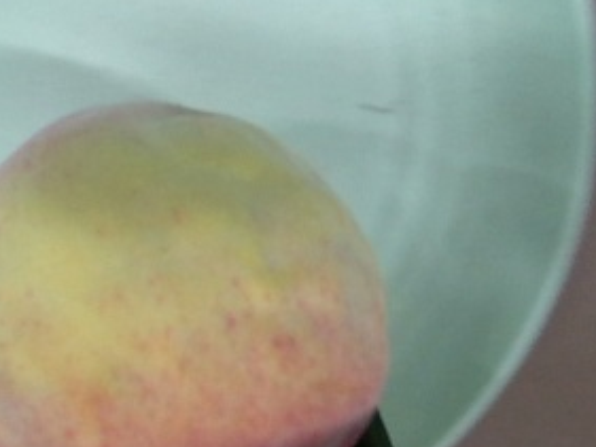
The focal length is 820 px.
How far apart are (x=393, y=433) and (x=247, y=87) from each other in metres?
0.093

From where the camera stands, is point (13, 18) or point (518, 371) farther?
point (518, 371)

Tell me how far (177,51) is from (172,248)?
9.0 centimetres

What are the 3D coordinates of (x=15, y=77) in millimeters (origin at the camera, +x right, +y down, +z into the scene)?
(-67, -34, 186)

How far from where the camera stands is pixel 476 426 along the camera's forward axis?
233mm

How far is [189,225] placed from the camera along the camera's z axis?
11.4cm

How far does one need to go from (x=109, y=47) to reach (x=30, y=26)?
1.9cm

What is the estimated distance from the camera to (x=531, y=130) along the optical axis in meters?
0.198

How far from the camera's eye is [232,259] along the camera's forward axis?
0.373ft

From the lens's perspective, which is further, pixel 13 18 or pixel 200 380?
pixel 13 18

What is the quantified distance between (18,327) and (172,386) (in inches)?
0.89

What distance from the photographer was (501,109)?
19.8 cm

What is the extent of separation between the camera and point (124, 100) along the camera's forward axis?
7.53 inches

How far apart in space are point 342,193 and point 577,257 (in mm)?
64

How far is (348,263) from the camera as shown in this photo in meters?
0.129

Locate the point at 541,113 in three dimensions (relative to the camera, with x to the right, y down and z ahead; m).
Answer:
(0.056, -0.026, 0.196)

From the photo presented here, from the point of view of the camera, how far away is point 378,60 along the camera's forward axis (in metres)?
0.195

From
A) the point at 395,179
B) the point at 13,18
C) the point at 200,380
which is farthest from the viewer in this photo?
the point at 395,179

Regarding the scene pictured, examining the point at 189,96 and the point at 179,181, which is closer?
the point at 179,181

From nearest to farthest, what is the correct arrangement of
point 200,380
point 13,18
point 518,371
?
point 200,380, point 13,18, point 518,371

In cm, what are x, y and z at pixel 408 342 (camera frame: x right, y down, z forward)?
(2.7, 2.9, 21.3)

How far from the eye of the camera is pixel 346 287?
0.413ft

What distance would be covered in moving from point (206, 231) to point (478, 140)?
4.17 inches
